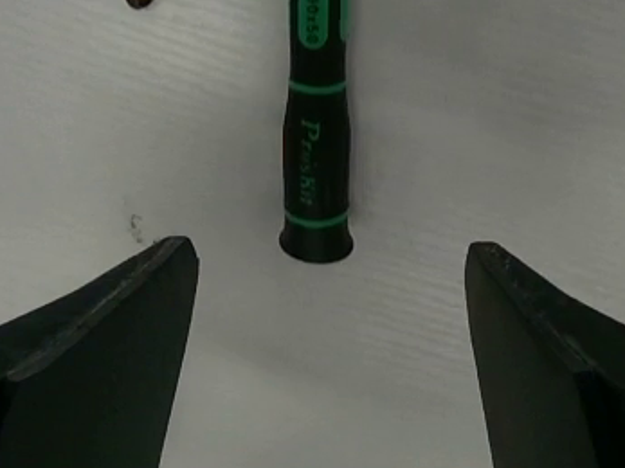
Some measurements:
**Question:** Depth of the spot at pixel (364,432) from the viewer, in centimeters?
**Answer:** 23.8 centimeters

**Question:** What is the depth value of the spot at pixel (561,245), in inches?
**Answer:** 7.3 inches

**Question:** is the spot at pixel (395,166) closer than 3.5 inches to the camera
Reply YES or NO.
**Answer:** NO

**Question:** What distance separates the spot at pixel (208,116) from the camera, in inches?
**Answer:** 6.9 inches

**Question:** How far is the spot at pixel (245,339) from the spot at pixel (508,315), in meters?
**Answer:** 0.120 meters

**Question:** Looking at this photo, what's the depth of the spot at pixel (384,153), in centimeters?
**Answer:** 17.6 centimeters

